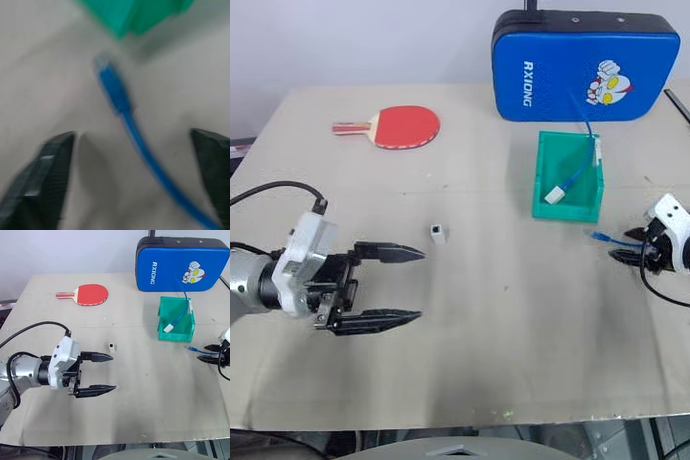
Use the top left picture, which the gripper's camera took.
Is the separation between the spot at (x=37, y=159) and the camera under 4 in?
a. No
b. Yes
b
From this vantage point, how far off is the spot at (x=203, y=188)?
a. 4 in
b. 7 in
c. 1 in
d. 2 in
a
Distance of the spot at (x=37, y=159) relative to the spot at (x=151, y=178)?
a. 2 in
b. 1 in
a
